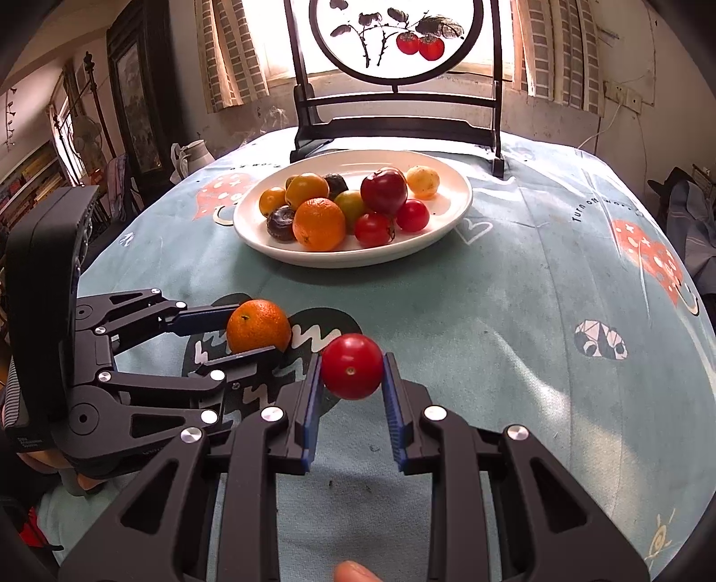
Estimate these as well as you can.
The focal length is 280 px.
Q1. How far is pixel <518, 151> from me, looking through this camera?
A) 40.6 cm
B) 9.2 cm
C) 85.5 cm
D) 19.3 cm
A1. A

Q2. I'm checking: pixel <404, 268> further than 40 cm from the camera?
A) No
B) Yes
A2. A

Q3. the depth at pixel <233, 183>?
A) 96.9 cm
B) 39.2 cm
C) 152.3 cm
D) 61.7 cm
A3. B

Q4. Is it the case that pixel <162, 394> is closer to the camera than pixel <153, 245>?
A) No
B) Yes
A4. B

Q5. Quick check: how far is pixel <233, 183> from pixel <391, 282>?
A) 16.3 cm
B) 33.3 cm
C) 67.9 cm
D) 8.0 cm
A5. B

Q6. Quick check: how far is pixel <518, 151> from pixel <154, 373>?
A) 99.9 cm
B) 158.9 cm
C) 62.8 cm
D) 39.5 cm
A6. C

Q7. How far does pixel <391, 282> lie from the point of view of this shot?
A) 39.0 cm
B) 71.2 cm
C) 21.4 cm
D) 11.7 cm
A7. C

